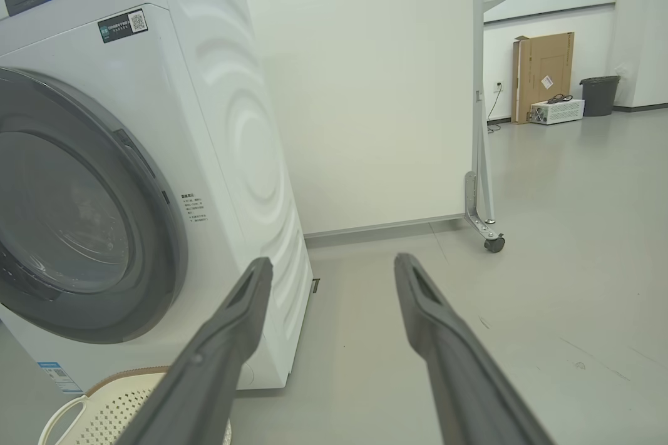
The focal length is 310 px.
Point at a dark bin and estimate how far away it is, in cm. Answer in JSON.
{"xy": [598, 94], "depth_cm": 242.5}
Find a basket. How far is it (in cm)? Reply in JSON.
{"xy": [116, 407], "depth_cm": 57.9}
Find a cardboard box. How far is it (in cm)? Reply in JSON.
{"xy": [546, 76], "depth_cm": 232.0}
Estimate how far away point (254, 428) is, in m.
0.582
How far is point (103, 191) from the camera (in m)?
0.458
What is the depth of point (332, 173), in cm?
105.1
